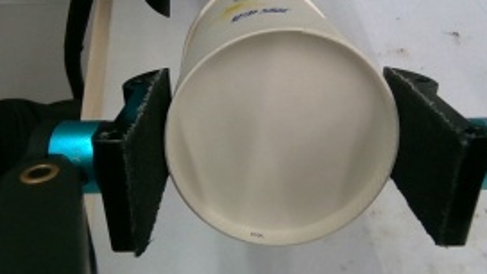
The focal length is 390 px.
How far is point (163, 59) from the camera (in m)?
0.27
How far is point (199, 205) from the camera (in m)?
0.09
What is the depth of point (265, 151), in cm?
8.8
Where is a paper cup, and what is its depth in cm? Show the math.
Location: (283, 119)
Opposite edges: (188, 204), (349, 43)
Apparent size = sqrt((349 - 188)**2 + (204 - 43)**2) = 228 px
Actual size ~ 5.1 cm
Distance from the camera = focal length * actual size / apparent size = 390 * 5.1 / 228 = 8.7 cm
